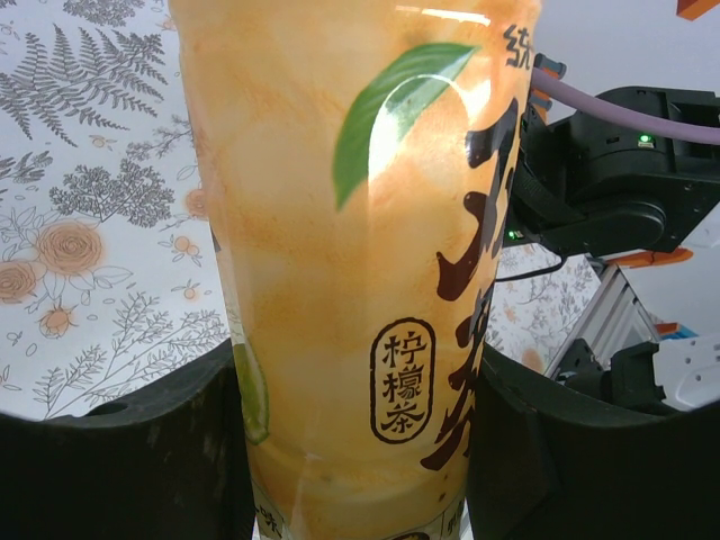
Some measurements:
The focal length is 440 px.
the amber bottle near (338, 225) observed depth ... 0.063 m
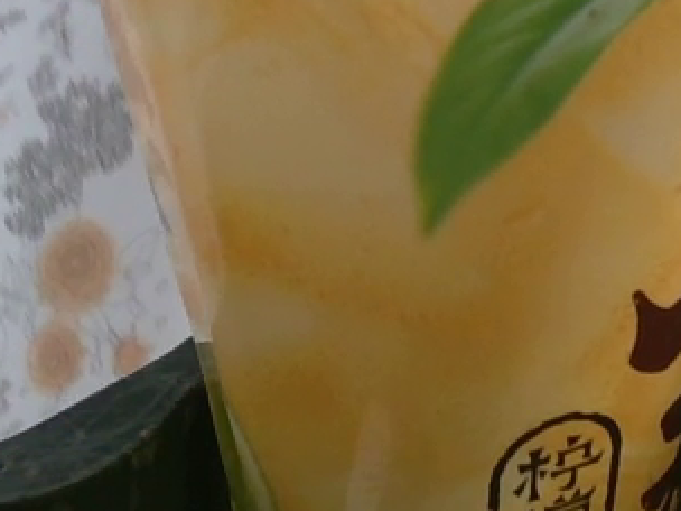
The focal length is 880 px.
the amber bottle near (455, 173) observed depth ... 0.062 m
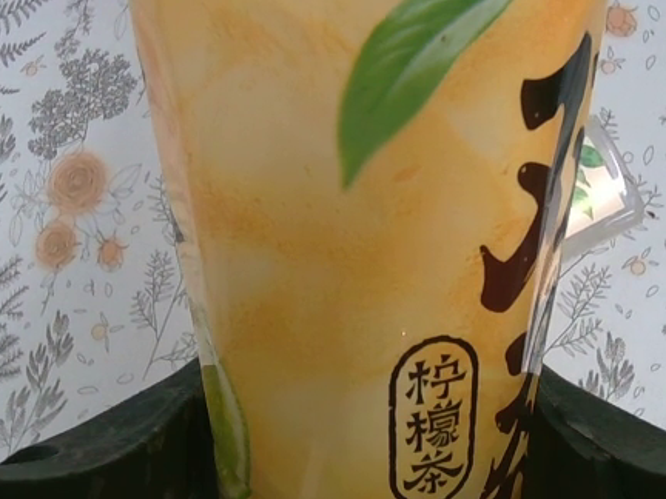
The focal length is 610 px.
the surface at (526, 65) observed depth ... 0.058 m
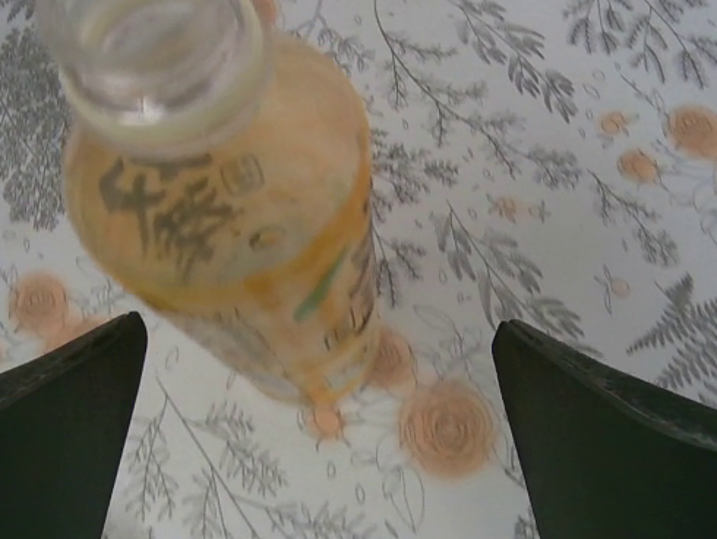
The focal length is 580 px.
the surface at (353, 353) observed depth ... 0.195 m
